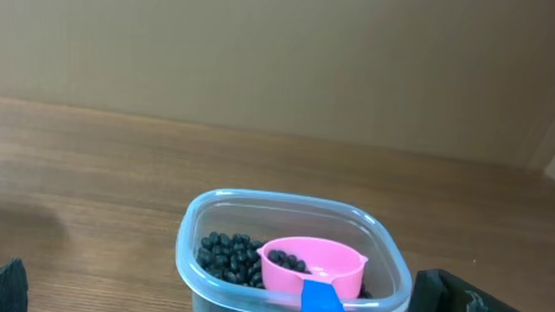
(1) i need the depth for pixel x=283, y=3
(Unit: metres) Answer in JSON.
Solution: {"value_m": 0.560}
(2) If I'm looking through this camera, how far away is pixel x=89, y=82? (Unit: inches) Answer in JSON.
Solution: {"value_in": 22.8}
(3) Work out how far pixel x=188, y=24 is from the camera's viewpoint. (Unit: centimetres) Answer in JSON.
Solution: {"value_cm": 55.8}
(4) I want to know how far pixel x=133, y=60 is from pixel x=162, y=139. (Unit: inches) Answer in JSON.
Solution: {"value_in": 5.1}
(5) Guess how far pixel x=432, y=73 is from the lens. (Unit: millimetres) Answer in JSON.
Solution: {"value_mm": 634}
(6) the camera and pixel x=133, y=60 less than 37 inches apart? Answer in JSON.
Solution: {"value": true}
